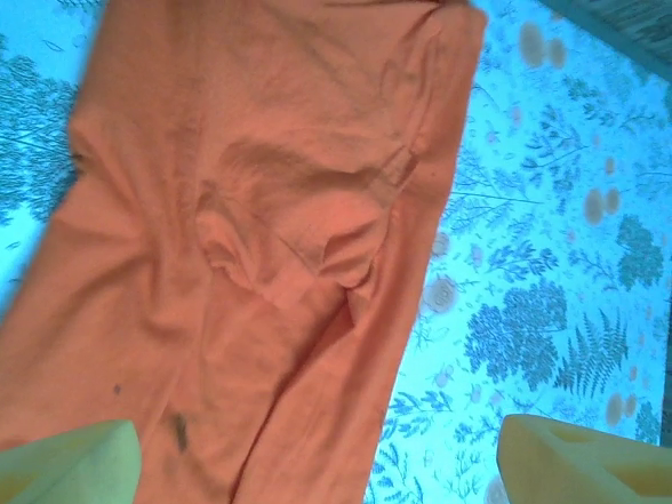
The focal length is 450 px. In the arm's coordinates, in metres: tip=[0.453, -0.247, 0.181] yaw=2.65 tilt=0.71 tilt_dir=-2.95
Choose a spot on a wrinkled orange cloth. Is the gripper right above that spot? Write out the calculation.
Wrinkled orange cloth: pixel (262, 262)
Where the gripper would land: (143, 335)
Offset right in the image ≈ 0.063 m
Offset up in the image ≈ 0.037 m
Image right, in the arm's axes = (cos(yaw), sin(yaw)) = (cos(2.65), sin(2.65)) = (-0.882, 0.472)
Image up, in the arm's axes = (-sin(yaw), cos(yaw)) = (-0.472, -0.882)
Move = offset right × image right + offset up × image up = 0.063 × (-0.882, 0.472) + 0.037 × (-0.472, -0.882) = (-0.073, -0.003) m
Target = tip + move = (0.453, -0.247) + (-0.073, -0.003) = (0.380, -0.250) m
Length of the move = √((-0.073)² + (-0.003)²) = 0.073 m
Lined up (within 0.02 m)? 0.073 ≥ 0.02, so no
